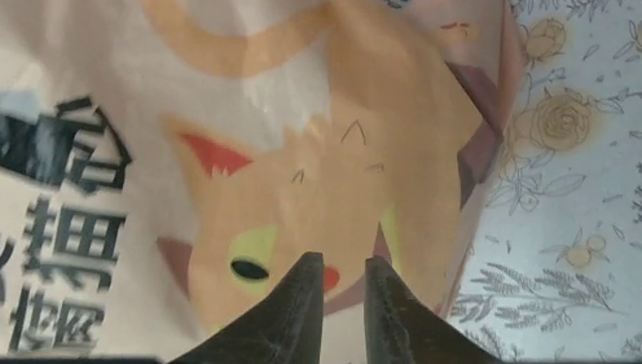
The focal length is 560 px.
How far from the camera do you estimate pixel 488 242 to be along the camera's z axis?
291 millimetres

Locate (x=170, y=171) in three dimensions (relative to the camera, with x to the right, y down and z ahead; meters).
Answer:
(-0.047, -0.003, 0.179)

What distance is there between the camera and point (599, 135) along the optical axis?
257mm

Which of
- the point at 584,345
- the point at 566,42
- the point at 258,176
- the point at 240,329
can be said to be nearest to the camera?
the point at 240,329

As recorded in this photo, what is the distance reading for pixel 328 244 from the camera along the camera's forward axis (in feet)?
0.659

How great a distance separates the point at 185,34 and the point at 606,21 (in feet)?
0.613

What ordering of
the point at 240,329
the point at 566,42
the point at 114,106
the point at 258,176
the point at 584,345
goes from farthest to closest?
the point at 584,345 > the point at 566,42 > the point at 258,176 > the point at 114,106 > the point at 240,329

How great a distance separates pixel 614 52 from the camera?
0.248 metres

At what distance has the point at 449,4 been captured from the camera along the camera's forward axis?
23.8cm

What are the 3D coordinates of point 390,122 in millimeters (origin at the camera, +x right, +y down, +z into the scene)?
(25, -21, 201)

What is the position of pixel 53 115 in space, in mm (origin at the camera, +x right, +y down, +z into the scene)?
(-74, -18, 159)

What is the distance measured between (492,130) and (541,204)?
0.064 metres

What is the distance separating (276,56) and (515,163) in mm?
149

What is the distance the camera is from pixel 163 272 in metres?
0.182

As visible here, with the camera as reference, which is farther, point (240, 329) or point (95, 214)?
point (95, 214)

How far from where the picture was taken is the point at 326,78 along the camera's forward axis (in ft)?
0.627

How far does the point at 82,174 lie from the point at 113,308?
0.146ft

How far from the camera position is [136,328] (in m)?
0.182

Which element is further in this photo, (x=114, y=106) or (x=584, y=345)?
(x=584, y=345)

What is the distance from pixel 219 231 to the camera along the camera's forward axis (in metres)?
0.190

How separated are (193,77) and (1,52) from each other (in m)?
0.052

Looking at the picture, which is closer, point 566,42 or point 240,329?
point 240,329
